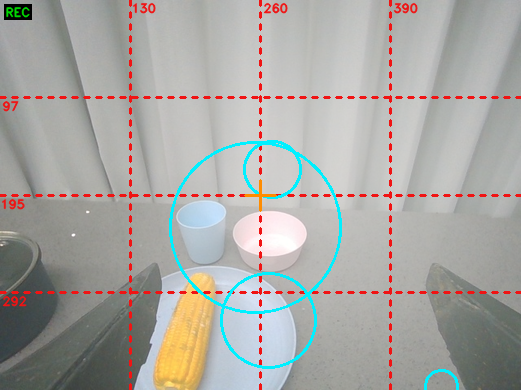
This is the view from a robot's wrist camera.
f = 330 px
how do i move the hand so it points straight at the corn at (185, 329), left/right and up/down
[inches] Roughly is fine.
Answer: 4 inches to the left; 9 inches down
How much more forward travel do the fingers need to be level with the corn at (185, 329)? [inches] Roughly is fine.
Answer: approx. 6 inches
